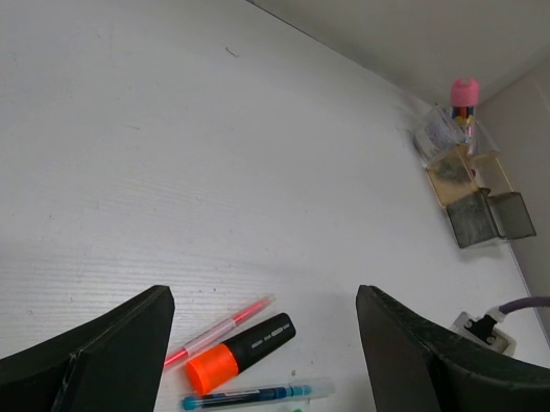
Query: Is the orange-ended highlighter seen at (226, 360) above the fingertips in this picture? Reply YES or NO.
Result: NO
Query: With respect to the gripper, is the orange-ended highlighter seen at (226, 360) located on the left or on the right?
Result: left
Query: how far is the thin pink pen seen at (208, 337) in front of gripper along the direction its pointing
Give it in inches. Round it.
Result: 2 in
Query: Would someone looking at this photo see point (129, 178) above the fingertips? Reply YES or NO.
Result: YES
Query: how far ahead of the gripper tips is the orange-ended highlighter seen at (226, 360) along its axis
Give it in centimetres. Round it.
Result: 4 cm
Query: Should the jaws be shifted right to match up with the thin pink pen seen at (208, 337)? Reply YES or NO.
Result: NO
